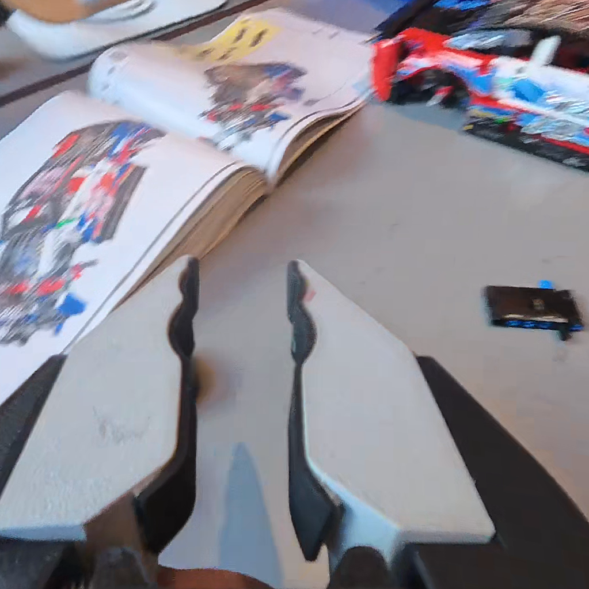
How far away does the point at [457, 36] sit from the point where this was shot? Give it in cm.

36.7 centimeters.

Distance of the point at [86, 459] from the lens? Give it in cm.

6.9 centimeters.

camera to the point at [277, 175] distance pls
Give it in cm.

32.9 centimeters.

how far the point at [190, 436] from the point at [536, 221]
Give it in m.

0.307 meters.

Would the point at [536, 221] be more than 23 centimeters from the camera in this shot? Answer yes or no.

Yes.

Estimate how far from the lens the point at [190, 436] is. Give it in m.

0.079 meters.

